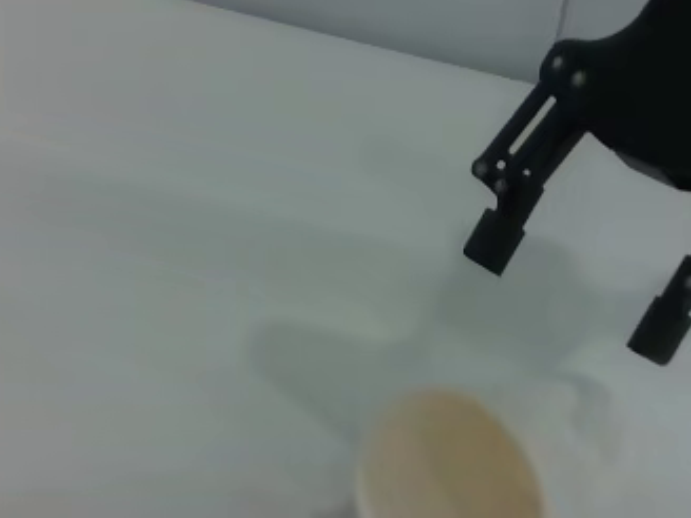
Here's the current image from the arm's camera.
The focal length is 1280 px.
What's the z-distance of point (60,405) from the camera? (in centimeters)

Estimated at 46.4 cm.

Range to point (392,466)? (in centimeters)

Close to 46.1 cm.

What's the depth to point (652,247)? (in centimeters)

Its depth is about 68.5 cm.

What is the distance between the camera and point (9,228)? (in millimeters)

Roughly 577 mm from the viewpoint.

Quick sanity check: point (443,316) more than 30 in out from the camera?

nope

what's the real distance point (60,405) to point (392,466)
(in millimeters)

123 mm

